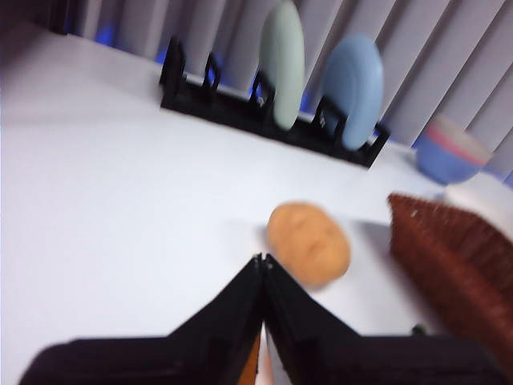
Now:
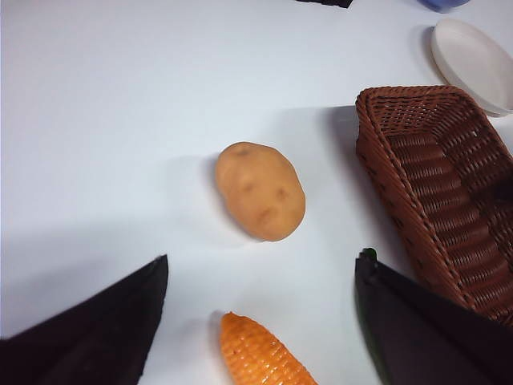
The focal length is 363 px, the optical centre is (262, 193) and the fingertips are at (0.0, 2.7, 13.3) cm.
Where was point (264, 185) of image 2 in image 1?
[315, 220]
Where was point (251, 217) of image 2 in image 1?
[302, 250]
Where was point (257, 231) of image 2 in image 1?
[307, 267]
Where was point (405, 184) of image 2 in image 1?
[438, 244]
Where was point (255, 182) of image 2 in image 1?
[307, 218]
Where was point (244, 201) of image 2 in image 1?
[296, 235]
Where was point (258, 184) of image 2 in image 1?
[310, 219]
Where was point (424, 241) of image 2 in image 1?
[460, 287]
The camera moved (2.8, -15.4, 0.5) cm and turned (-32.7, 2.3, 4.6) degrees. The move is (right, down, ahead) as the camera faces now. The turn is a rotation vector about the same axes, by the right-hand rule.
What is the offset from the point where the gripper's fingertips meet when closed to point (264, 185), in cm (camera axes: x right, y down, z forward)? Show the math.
Same point in image 1: (315, 220)
Lens distortion: small
With the camera's turn undone = (315, 220) rotated by (32.7, -2.3, -4.6) degrees = (299, -8)
Parallax in y = -8 - 185 = -193 px
Pixels from centre = -8 - 193 = -201 px
Depth = (focal length · move down - pixels from centre · move ahead) / parallax = (363 · (-15.4) - (-201) · 0.5) / (-193) = (-5590.2 - (-100.5)) / (-193) = -5489.7 / (-193) = 28.4 cm
Right of the camera = (x - centre x) · depth / focal length = (264 - 262) · 28.4 / 363 = 0.2 cm
Down from the camera = (y - centre y) · depth / focal length = (185 - 193) · 28.4 / 363 = -0.6 cm
Offset = (right, down, depth) - fingertips = (0.2, -0.6, 28.4) - (0.0, 2.7, 13.3) = (0.2, -3.3, 15.1) cm
Between the fingers? no
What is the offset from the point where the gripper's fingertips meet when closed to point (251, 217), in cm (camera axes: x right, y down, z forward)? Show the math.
Same point in image 1: (302, 250)
Lens distortion: small
With the camera's turn undone = (302, 250) rotated by (32.7, -2.3, -4.6) degrees = (285, 30)
Parallax in y = 30 - 217 = -187 px
Pixels from centre = 30 - 193 = -163 px
Depth = (focal length · move down - pixels from centre · move ahead) / parallax = (363 · (-15.4) - (-163) · 0.5) / (-187) = (-5590.2 - (-81.5)) / (-187) = -5508.7 / (-187) = 29.5 cm
Right of the camera = (x - centre x) · depth / focal length = (251 - 262) · 29.5 / 363 = -0.9 cm
Down from the camera = (y - centre y) · depth / focal length = (217 - 193) · 29.5 / 363 = 2.0 cm
Offset = (right, down, depth) - fingertips = (-0.9, 2.0, 29.5) - (0.0, 2.7, 13.3) = (-0.9, -0.7, 16.2) cm
Between the fingers? no
